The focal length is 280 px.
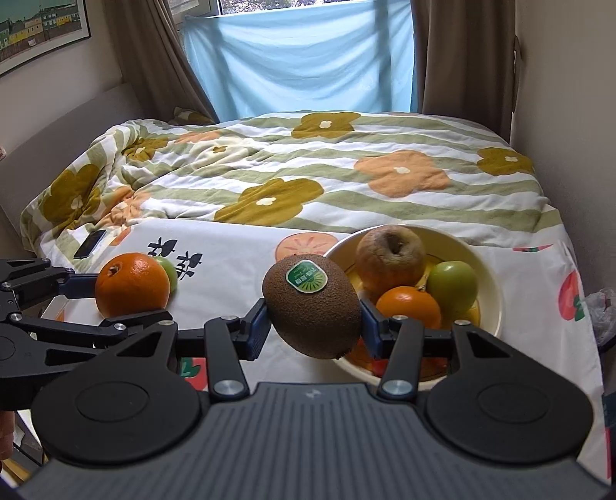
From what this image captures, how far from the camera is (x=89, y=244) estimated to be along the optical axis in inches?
29.63

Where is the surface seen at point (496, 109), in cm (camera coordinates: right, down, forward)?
(92.0, -63.1, 110.1)

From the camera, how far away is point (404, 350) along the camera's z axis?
7.5cm

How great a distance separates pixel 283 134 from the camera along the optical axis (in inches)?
45.21

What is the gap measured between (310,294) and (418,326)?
0.049m

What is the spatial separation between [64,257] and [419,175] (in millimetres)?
1165

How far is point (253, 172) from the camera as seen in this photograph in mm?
958

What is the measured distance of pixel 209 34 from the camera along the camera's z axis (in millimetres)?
1287

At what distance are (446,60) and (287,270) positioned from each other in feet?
4.535

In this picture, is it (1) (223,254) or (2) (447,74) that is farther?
(2) (447,74)

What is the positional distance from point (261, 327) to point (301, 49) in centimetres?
158.3

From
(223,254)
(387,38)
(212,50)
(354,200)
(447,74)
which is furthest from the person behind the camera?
(212,50)

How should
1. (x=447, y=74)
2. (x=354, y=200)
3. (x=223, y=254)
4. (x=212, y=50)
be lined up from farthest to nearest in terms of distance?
(x=212, y=50) > (x=447, y=74) > (x=354, y=200) > (x=223, y=254)

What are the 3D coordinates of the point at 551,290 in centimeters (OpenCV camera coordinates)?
(29.4, 6.6, 25.4)

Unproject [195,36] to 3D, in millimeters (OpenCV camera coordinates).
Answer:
(-689, -1188, 1296)

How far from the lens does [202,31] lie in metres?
1.273

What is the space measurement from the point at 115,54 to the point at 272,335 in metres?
1.957

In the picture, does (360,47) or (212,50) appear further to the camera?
(212,50)

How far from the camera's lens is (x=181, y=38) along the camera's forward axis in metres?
1.300

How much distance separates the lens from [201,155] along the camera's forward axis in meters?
1.071

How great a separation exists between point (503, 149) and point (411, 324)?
109.1cm

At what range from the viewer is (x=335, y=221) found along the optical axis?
67.5 cm

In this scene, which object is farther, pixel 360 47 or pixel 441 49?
pixel 360 47
